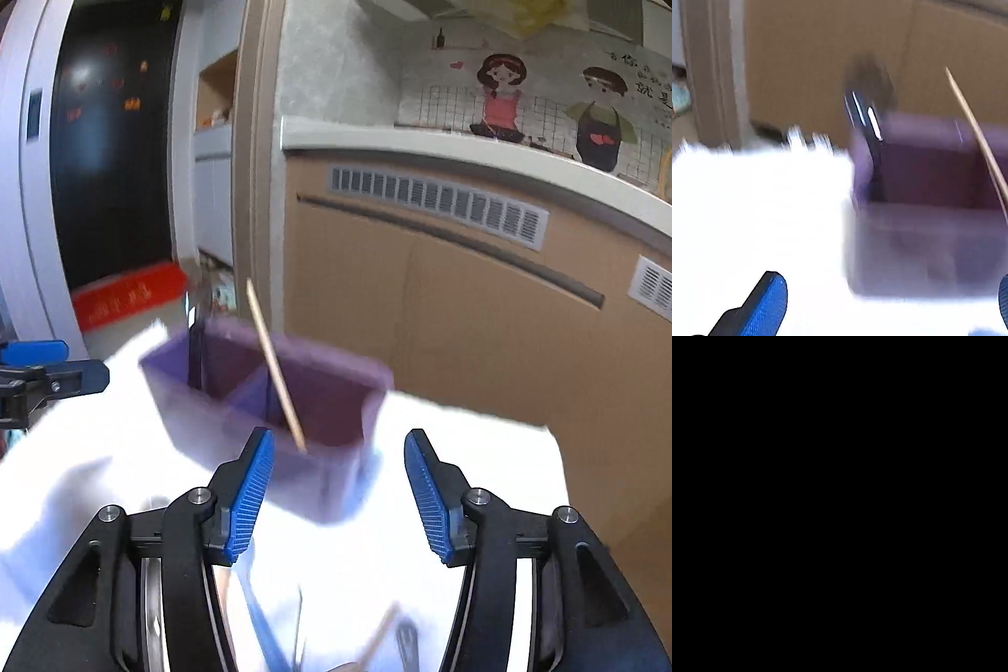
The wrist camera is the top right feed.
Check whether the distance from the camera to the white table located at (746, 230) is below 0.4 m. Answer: Yes.
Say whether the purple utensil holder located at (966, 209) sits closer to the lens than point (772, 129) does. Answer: Yes.
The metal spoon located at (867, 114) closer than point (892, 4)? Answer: Yes.
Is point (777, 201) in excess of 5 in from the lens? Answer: Yes.
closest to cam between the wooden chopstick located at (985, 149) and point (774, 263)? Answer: The wooden chopstick located at (985, 149).
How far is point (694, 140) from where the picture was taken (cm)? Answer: 121.4 cm.
